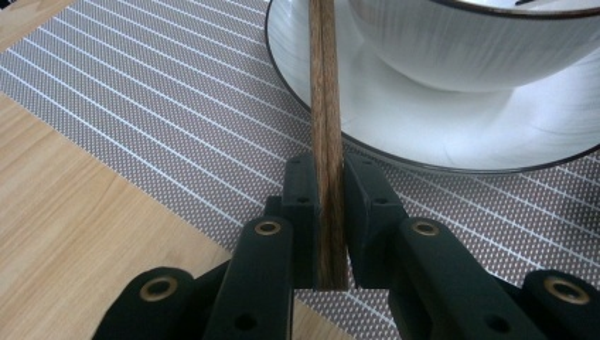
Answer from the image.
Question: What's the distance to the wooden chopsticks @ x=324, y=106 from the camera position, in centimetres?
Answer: 11 centimetres.

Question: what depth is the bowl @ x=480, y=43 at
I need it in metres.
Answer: 0.10 metres.

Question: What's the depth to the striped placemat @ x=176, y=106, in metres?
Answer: 0.18 metres.

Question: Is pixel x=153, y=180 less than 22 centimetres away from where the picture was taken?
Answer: Yes.

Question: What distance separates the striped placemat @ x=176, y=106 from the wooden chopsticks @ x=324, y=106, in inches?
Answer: 4 inches.

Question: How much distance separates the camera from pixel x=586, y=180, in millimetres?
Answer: 139 millimetres.

